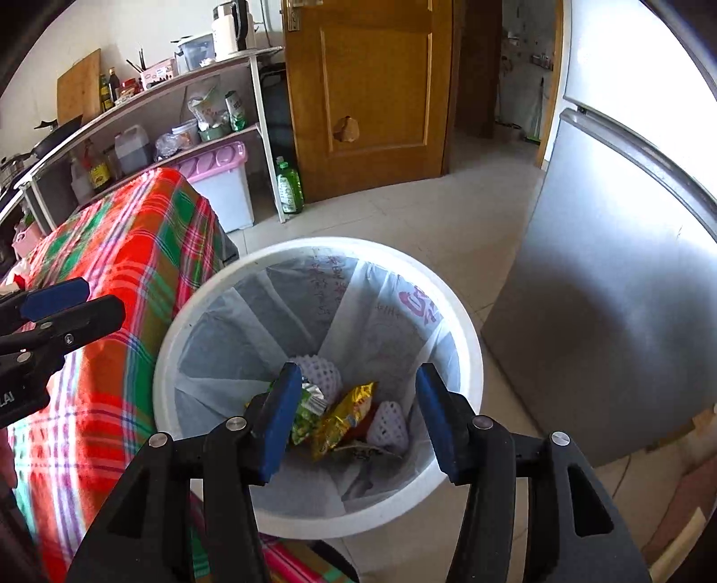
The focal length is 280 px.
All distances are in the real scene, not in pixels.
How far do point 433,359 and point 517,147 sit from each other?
278.8 centimetres

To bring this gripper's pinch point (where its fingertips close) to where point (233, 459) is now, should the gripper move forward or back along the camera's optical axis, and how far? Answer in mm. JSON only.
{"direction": "back", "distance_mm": 70}

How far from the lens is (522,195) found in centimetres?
133.2

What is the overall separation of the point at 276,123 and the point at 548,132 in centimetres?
198.8

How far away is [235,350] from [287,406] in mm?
199

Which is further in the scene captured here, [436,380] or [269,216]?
[269,216]

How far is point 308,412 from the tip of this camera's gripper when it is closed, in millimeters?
139

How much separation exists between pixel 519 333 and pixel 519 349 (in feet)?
0.132

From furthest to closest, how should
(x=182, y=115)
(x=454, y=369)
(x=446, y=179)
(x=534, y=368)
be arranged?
(x=446, y=179) > (x=182, y=115) > (x=534, y=368) > (x=454, y=369)

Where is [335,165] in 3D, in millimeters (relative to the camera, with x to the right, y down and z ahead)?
(-93, -607, 1123)

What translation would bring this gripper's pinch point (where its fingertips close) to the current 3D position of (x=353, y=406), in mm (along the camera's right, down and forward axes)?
(-4, 78, 157)

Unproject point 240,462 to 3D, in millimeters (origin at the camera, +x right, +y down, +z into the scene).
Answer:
(-31, 44, 61)

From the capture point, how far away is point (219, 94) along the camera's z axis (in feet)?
2.625

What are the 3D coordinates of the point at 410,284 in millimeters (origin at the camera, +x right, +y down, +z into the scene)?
(46, -15, 234)

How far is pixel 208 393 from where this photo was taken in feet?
0.697

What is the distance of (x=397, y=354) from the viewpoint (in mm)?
284

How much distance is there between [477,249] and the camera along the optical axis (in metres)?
0.999

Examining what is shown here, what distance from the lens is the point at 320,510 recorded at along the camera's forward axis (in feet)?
0.408

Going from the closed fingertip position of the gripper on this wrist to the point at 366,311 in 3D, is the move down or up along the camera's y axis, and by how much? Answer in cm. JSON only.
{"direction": "up", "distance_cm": 2.7}

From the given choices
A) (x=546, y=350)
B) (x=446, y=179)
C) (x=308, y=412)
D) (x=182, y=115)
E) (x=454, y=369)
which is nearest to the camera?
(x=454, y=369)

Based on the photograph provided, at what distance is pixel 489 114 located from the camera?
196.7 cm

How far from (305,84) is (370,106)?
305mm

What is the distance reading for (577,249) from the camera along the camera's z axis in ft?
1.093

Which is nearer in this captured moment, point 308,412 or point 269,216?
point 308,412

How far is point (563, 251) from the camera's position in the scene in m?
0.365

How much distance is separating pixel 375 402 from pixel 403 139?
48.49 inches

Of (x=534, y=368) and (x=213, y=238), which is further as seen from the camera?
(x=534, y=368)
